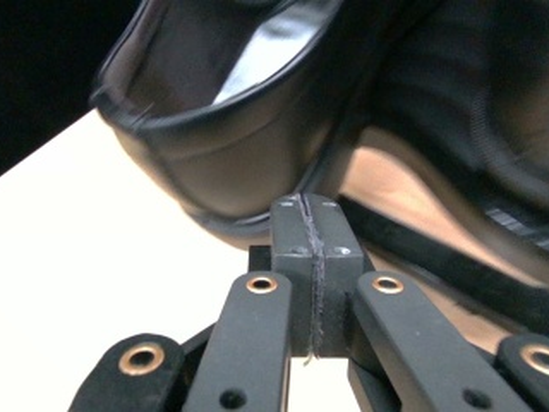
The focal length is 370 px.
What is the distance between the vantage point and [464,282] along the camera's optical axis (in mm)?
223

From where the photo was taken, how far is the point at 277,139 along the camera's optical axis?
14.5 cm

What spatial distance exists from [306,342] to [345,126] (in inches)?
4.57

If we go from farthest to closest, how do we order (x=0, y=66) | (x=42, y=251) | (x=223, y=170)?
(x=0, y=66)
(x=42, y=251)
(x=223, y=170)

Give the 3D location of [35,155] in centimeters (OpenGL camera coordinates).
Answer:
(-30.5, 6.4, -46.9)

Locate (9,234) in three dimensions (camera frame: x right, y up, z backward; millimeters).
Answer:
(-277, -30, -384)

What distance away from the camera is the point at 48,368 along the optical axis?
27.4 cm

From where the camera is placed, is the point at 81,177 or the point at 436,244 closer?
the point at 436,244

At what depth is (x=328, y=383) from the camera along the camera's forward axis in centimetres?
21.9

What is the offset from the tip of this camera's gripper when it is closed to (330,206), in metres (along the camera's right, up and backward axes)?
(0.009, 0.008, -0.001)

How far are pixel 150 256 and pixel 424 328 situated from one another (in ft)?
0.939

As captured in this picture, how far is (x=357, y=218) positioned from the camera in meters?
0.271

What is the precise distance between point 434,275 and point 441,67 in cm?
12.5

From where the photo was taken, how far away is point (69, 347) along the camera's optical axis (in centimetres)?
28.0

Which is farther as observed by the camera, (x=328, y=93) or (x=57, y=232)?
(x=57, y=232)

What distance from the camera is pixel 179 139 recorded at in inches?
4.95

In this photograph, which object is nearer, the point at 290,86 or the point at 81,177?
the point at 290,86

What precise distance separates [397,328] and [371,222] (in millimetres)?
211

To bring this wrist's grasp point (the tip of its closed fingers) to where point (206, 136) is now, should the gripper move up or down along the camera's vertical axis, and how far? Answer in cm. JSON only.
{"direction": "up", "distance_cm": 3.2}

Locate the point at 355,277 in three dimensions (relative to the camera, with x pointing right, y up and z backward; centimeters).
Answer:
(1.8, -1.6, -8.3)

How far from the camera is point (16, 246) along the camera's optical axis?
369 mm

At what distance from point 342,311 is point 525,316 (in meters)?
0.175

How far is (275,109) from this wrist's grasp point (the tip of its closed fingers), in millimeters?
49

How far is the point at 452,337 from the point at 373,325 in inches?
0.50

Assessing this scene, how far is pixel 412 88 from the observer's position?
0.179 metres

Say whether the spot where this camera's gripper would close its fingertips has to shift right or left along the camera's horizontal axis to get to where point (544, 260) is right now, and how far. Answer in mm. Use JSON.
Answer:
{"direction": "right", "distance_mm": 89}

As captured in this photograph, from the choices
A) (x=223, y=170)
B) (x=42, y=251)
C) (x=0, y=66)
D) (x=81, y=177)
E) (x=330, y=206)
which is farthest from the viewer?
(x=0, y=66)
